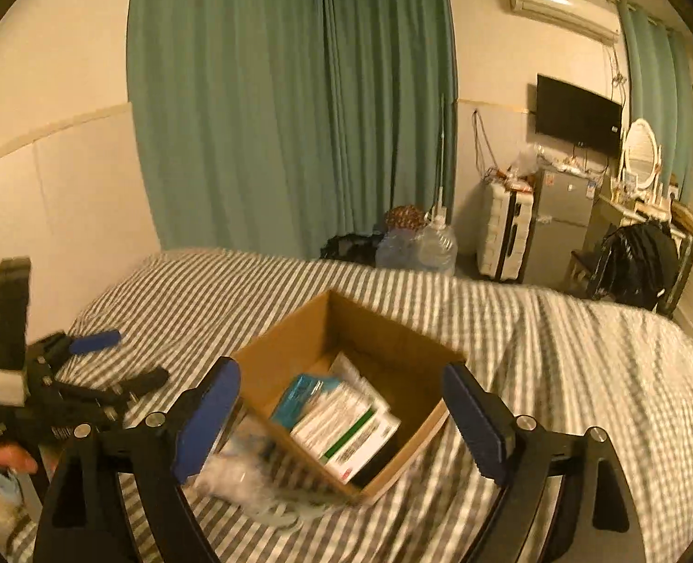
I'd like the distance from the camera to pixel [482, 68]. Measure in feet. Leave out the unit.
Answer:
4.4
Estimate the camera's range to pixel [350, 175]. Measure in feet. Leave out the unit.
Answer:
6.9
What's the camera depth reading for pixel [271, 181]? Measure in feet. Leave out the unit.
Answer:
4.3
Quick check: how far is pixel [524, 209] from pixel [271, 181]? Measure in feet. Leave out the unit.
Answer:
4.4
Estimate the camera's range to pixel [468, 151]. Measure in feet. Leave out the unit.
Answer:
5.5
